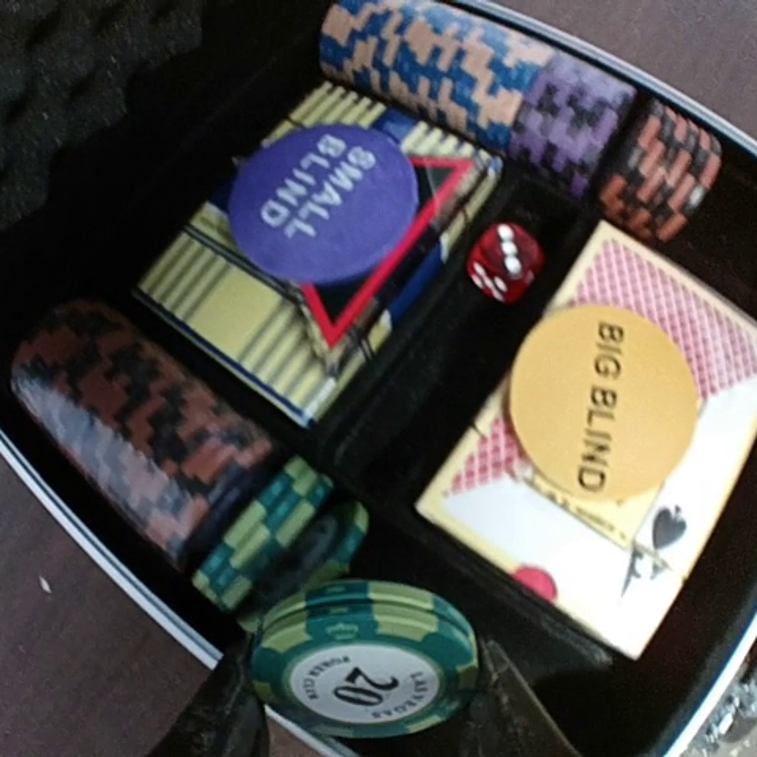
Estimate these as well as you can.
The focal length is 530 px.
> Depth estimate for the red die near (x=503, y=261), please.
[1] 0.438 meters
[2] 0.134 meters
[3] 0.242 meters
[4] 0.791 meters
2
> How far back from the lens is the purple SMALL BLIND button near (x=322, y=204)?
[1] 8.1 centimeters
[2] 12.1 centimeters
2
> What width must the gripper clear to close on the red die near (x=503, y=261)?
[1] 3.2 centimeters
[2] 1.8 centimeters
2
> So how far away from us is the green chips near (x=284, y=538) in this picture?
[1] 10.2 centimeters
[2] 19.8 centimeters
1
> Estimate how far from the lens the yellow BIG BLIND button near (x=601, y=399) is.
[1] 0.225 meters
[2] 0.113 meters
2
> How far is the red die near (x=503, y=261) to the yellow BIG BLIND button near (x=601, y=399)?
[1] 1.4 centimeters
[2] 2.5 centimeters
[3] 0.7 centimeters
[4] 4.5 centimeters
4
